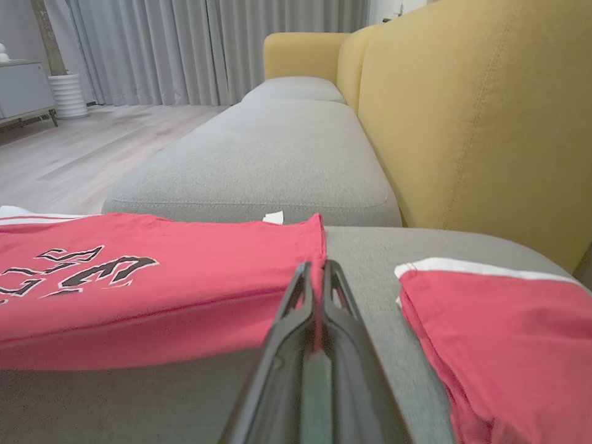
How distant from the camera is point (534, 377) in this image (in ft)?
0.477

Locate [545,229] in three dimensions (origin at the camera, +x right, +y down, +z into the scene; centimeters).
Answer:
(40.6, 1.1, 46.4)

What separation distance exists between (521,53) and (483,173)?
15.6cm

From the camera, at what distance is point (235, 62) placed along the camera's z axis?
330.5 cm

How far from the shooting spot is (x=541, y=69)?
0.367 meters

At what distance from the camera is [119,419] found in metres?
0.161

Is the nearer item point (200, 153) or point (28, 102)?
point (200, 153)

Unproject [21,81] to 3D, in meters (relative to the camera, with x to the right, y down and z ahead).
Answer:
(-1.968, -1.005, 2.283)

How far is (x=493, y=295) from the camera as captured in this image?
203mm

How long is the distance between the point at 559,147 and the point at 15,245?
676 mm

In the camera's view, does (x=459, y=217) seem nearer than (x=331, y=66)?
Yes

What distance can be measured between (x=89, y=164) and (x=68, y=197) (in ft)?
1.527

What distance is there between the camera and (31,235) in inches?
13.45

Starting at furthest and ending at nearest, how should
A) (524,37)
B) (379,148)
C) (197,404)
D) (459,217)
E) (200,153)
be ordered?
1. (379,148)
2. (200,153)
3. (459,217)
4. (524,37)
5. (197,404)

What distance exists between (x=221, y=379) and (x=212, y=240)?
0.146 metres

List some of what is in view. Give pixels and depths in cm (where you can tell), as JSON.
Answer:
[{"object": "jersey", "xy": [124, 283]}, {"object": "red garment", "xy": [524, 345], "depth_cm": 16.1}]

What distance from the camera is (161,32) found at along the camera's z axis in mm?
3228

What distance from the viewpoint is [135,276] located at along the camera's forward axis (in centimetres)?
24.8
